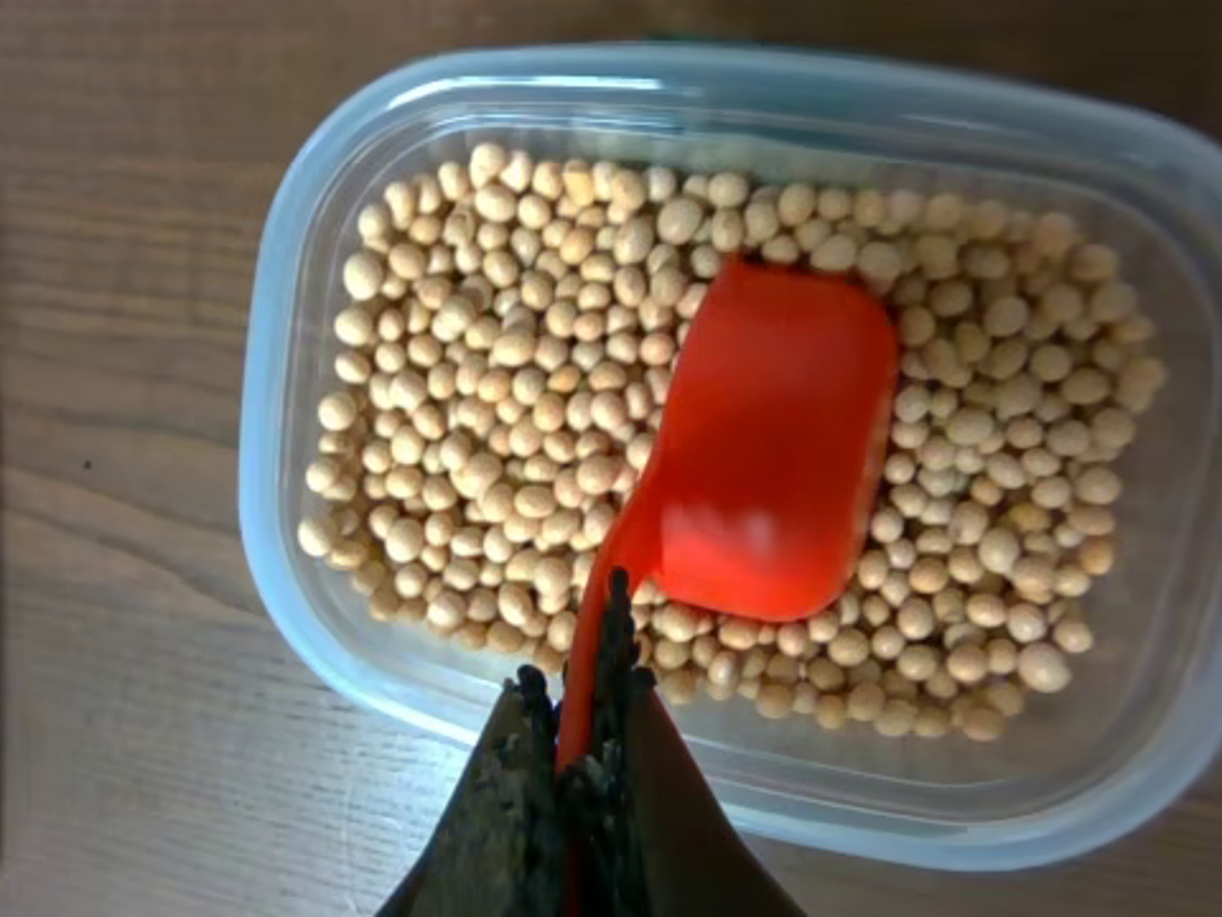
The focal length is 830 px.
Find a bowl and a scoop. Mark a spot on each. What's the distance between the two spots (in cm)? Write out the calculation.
Bowl: at (948, 803), depth ~ 13.1 cm
Scoop: at (739, 531), depth ~ 13.0 cm
Gap in the image plane ~ 5.5 cm
Depth gap = 13.1 - 13.0 = 0.1 cm
Total distance = sqrt(gap in the image plane**2 + depth gap**2) = sqrt(5.5**2 + 0.1**2) = 5.5 cm
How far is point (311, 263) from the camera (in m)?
0.143
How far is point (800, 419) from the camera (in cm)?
13.0
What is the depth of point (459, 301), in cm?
14.7
